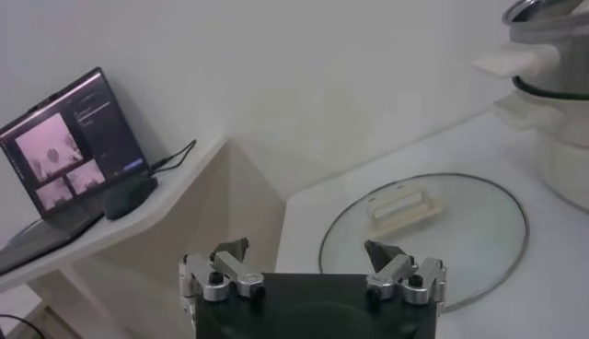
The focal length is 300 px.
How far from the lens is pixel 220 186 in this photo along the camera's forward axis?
0.752m

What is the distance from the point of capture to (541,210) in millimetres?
364

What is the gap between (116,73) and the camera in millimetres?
664

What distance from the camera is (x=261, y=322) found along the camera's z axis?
0.430 ft

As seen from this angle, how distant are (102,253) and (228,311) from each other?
0.913m

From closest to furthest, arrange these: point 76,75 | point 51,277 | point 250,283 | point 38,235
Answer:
point 250,283
point 38,235
point 76,75
point 51,277

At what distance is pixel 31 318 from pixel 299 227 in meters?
0.964

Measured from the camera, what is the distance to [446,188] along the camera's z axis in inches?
18.81

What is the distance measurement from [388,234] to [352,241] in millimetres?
58

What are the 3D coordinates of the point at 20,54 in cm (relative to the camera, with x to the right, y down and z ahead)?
(-61.1, -25.8, 66.7)

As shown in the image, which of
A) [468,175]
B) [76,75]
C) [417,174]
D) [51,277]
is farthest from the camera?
[51,277]

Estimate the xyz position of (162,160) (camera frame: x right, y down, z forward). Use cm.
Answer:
(-31.9, -2.5, 72.1)

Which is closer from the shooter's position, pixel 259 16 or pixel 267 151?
pixel 259 16

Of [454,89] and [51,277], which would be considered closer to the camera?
[454,89]

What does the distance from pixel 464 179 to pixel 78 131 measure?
80.4 cm

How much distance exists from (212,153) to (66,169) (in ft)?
1.324

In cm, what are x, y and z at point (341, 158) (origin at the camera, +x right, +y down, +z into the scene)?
(10.6, -2.8, 69.5)

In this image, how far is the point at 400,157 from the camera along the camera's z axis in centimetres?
63.7

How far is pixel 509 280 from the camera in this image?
0.311 metres

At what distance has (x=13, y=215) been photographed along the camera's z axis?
84.0 centimetres

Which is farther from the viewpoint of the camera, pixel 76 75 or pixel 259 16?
pixel 76 75

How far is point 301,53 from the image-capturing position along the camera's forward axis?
2.005ft

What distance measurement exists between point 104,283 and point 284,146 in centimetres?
71.2
